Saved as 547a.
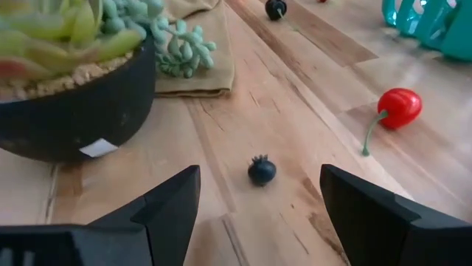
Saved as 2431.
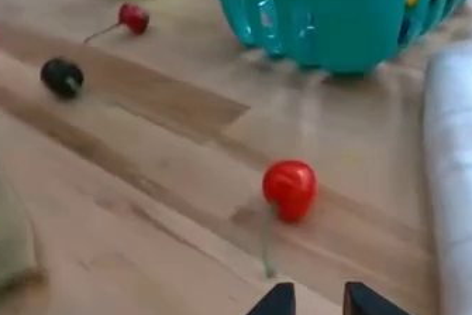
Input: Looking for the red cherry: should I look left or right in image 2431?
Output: left
